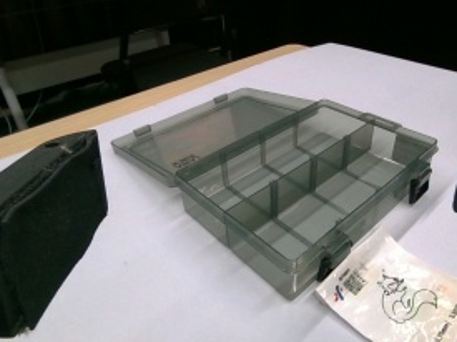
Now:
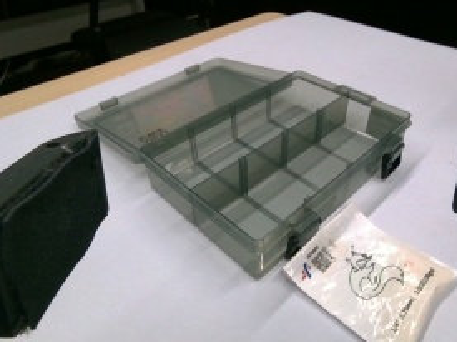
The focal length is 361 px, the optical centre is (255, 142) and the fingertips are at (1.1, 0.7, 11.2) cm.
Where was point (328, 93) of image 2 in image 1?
[353, 121]
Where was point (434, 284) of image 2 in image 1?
out of view
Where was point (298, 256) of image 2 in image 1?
[330, 278]
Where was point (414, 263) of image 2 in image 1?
[447, 287]
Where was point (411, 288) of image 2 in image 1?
[445, 312]
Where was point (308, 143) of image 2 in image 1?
[335, 169]
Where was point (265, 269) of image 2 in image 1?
[297, 291]
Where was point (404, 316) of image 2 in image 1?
[440, 340]
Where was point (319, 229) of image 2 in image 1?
[350, 252]
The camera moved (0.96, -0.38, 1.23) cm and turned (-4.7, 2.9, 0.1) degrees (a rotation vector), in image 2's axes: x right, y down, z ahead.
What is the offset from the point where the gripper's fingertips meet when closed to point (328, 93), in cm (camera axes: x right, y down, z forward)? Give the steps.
Match in image 1: (353, 121)
Lens distortion: small
With the camera's turn undone = (353, 121) rotated by (4.7, -2.9, -0.1) degrees = (334, 91)
Shift in x = 334 - 328 = 6 px, too small to triangulate
Depth by eye ≈ 36.4 cm
Right of the camera = (x - centre x) × depth / focal length = (328 - 255) × 36.4 / 361 = 7.4 cm
Down from the camera = (y - centre y) × depth / focal length = (93 - 142) × 36.4 / 361 = -4.9 cm
From the fingertips = (right, down, depth) - fingertips = (7.4, -4.9, 36.4) - (1.1, 0.7, 11.2) = (6.3, -5.6, 25.2) cm
Is that point where the fingertips would close? no
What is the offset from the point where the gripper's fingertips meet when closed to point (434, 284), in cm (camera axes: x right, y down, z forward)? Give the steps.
Match in image 1: out of view, so can't triangulate
Depth by eye ≈ 21.7 cm
Right of the camera ≈ 10.9 cm
Down from the camera ≈ 8.7 cm
From the fingertips = (right, down, depth) - fingertips = (10.9, 8.7, 21.7) - (1.1, 0.7, 11.2) = (9.8, 8.0, 10.5) cm
Is that point where the fingertips would close? no
